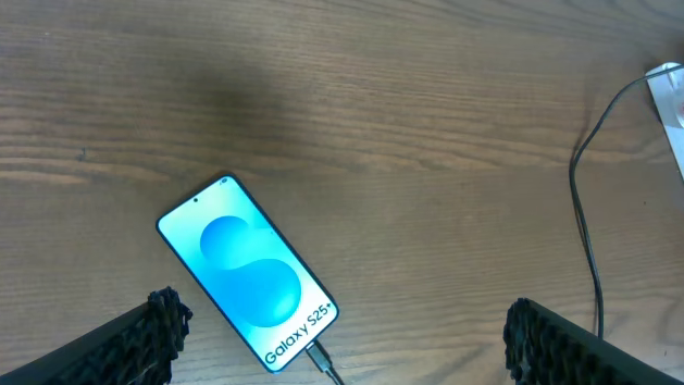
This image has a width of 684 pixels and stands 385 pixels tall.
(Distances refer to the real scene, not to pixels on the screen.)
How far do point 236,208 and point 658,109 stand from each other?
1.974ft

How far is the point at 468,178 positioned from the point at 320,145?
0.167 meters

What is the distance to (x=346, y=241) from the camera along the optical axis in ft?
1.080

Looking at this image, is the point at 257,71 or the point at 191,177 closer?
the point at 191,177

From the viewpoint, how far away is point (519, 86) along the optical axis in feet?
1.454

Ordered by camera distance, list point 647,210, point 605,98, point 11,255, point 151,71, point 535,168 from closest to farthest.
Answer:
point 11,255, point 151,71, point 535,168, point 647,210, point 605,98

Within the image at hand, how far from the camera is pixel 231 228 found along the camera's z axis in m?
0.295

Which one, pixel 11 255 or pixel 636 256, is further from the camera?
pixel 636 256

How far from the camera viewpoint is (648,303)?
41.0cm

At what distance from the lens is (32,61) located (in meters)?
0.295

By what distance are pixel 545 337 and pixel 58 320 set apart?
1.025 ft

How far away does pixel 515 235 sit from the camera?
383 mm

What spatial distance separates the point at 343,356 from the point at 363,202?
13.9cm

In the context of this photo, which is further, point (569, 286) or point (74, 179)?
point (569, 286)

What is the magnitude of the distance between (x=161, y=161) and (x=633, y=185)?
55.8cm

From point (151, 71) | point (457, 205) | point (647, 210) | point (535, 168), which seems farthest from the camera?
point (647, 210)

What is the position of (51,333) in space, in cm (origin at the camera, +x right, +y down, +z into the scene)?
(-20.8, 10.1, 25.2)

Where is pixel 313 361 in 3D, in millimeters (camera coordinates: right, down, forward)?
(-24, 142, 294)

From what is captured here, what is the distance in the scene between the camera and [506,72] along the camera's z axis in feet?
1.453

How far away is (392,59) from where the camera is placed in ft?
1.307

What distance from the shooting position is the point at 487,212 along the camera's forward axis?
38.1 cm

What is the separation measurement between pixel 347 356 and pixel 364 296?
52 mm

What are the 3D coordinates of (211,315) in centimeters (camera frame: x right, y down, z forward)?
(-10.5, 9.9, 28.3)
